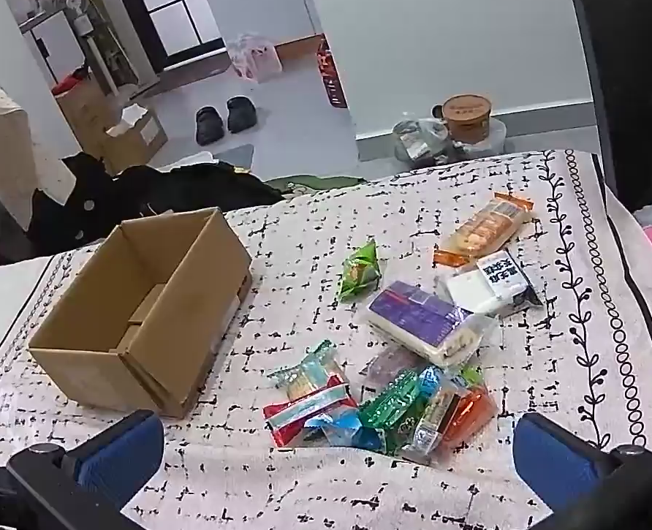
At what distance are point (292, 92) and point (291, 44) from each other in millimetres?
522

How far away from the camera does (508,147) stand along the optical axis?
1.470 metres

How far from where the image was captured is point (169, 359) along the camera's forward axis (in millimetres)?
454

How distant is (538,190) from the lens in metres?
0.528

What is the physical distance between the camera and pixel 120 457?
0.103 m

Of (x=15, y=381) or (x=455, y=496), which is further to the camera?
(x=15, y=381)

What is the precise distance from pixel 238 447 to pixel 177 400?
6.9cm

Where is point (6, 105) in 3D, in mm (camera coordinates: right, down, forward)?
(-689, -348, 1001)

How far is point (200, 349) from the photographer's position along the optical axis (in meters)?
0.491

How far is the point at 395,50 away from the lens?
143.7 centimetres

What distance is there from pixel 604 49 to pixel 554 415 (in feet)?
1.024

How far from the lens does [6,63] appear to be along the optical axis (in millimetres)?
1602

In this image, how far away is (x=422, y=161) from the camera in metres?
1.419

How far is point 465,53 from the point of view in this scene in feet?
4.606

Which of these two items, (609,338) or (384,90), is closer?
(609,338)

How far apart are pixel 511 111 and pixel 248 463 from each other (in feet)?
4.464

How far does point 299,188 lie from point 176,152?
0.782m

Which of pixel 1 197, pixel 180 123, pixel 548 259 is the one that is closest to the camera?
pixel 548 259

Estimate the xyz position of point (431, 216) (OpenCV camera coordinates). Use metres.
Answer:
(0.110, -0.051, 0.563)

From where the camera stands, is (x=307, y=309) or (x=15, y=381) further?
(x=15, y=381)

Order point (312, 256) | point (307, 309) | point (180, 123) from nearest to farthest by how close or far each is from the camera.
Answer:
point (307, 309)
point (312, 256)
point (180, 123)

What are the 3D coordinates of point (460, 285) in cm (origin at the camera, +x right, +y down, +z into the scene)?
(11.3, 1.7, 45.3)

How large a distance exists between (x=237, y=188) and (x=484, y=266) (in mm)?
1065
